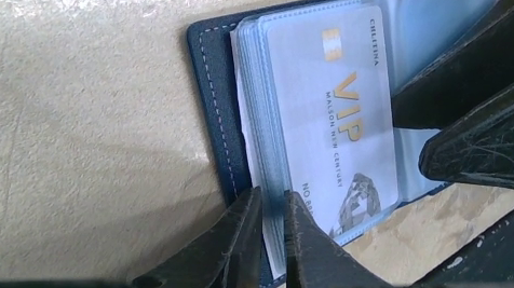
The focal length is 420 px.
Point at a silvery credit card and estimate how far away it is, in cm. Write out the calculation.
Pixel: (328, 64)
Edges: (320, 6), (358, 223)
Apparent size = √((358 − 320)² + (223 − 6)²) = 220 px
Real size ≈ 8.7 cm
Distance from the camera = focal length × real size ÷ apparent size = 420 × 8.7 ÷ 220 = 16.6 cm
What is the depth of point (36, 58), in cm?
10.8
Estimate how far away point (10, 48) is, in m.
0.105
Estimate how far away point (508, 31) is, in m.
0.170
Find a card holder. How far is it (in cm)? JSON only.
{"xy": [424, 15], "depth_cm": 17.9}
